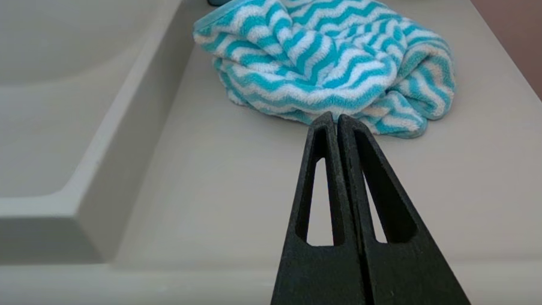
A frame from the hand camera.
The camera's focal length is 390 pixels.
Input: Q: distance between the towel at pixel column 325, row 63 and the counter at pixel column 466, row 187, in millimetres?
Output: Roughly 153 mm in a straight line.
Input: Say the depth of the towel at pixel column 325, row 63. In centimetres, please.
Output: Around 30.8 cm.
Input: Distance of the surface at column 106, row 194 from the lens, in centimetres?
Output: The surface at column 106, row 194 sits about 29.8 cm away.
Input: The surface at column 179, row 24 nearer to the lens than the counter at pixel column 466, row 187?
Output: no
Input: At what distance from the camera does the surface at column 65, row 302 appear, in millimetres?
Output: It's about 292 mm away.
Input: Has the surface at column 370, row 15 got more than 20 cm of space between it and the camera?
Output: yes
